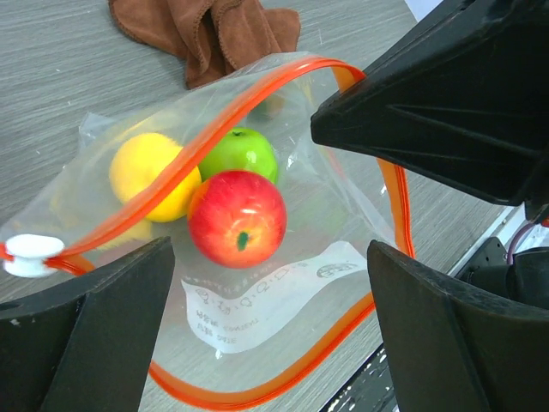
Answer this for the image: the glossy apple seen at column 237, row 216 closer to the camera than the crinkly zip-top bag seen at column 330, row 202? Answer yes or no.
yes
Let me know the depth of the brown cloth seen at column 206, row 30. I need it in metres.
about 0.360 metres
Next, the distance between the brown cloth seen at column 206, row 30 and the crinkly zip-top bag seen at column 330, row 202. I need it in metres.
about 0.242 metres
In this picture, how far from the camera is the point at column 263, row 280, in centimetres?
about 36.1 centimetres
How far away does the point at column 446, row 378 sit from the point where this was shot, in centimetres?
about 8.2 centimetres
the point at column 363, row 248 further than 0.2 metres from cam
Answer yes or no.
yes
